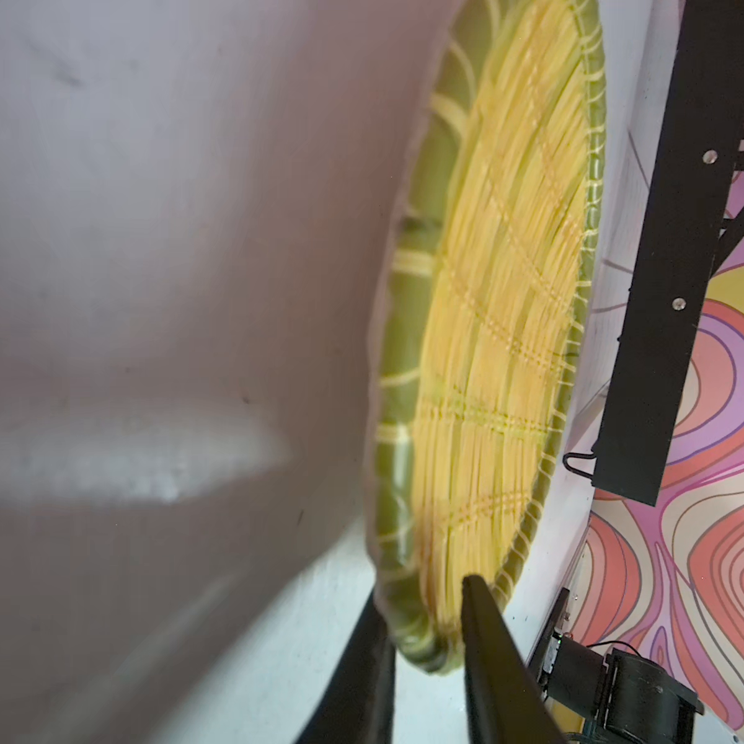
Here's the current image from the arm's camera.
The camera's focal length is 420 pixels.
Question: How far is the round yellow woven-look plate at 483,311 displaced sideways from the gripper fingers (millimetres)?
Answer: 15 mm to the right

Question: How far does the hand have to reach forward to get level with the round yellow woven-look plate at 483,311?
Options: 16 mm | 47 mm | 28 mm | 10 mm
Answer: 47 mm

